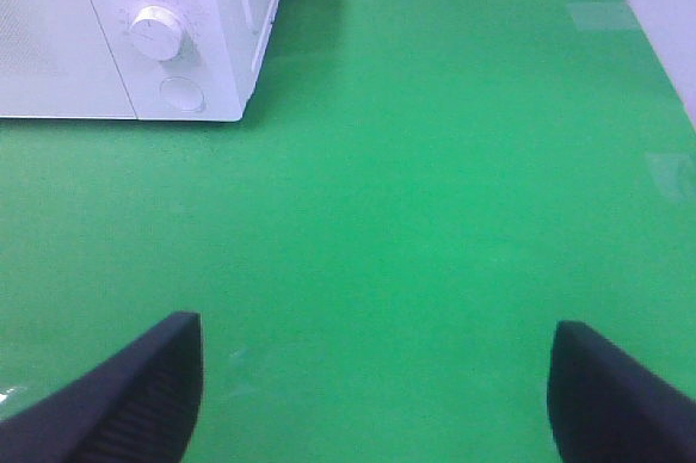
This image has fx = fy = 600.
Shift the hand to face the larger power knob at <158, 34>: how much over and up or down in mm?
Answer:
Left by 160 mm, then up by 30 mm
If we only count the gripper's forward direction, how far is the larger power knob at <158, 34> from the fingertips in mm?
Answer:
367 mm
Fingertips: closer than 600 mm to the microwave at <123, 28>? Answer yes or no.
Answer:
Yes
Is the round button at <179, 92> less than 900 mm from the gripper's fingertips? Answer yes or no.
Answer:
Yes
